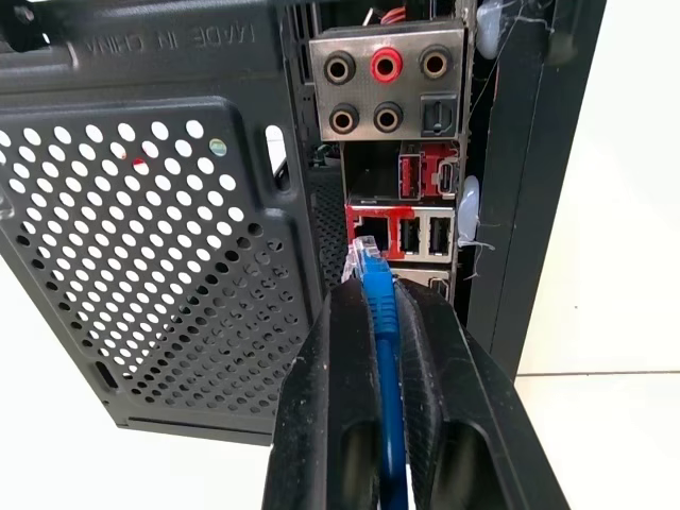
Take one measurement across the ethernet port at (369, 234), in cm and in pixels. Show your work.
Real size ≈ 1.0 cm
Edges: (355, 234), (388, 234)
Size in the image = 388 − 355 = 33 px
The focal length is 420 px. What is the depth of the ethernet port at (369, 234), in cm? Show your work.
Depth = focal length × real size ÷ size in the image = 420 × 1.0 ÷ 33 = 12.7 cm
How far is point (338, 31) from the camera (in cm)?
10.8
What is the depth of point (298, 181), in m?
0.120
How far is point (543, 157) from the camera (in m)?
0.109
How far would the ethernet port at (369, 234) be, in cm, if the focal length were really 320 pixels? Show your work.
Depth = focal length × real size ÷ size in the image = 320 × 1.0 ÷ 33 = 9.7 cm
